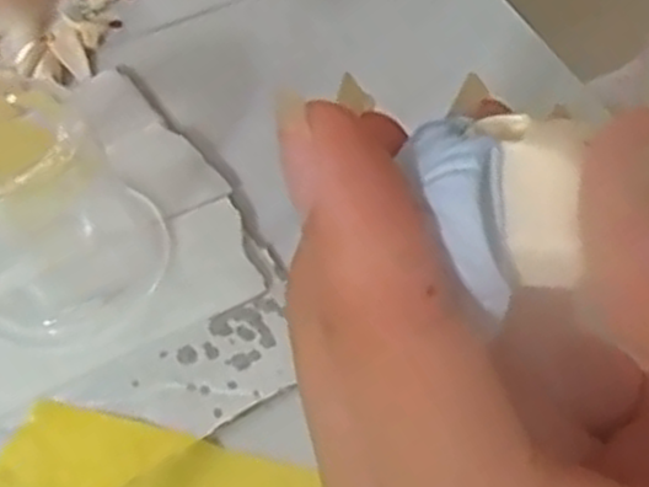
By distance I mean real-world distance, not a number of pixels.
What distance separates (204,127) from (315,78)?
2.8cm

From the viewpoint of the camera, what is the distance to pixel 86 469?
15.5 cm

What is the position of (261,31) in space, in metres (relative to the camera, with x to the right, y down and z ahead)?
(-0.015, -0.049, 0.218)

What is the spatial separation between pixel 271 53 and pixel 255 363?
0.263 ft

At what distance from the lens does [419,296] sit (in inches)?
3.37

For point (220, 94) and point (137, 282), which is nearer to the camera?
point (137, 282)

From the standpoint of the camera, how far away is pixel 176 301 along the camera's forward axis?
173 mm

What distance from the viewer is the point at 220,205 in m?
0.185

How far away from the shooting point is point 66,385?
0.163 meters

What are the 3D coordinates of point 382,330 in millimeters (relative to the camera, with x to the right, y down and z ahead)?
(5, 8, 85)

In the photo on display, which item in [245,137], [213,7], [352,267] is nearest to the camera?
[352,267]

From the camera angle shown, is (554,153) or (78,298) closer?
(554,153)

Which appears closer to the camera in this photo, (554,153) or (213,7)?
(554,153)

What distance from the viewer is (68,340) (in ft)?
0.548

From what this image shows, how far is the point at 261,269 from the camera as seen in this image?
17.8 cm

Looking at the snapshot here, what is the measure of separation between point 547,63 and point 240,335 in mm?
88

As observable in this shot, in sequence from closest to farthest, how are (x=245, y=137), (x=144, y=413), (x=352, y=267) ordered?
(x=352, y=267) < (x=144, y=413) < (x=245, y=137)

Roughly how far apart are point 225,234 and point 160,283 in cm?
1.6

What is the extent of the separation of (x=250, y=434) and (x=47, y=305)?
0.148 ft

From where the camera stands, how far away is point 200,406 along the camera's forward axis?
161 millimetres

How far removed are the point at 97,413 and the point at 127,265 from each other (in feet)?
0.096

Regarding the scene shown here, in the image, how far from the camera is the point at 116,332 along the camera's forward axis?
168 millimetres

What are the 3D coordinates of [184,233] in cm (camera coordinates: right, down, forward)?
(-2.7, -0.2, 18.1)
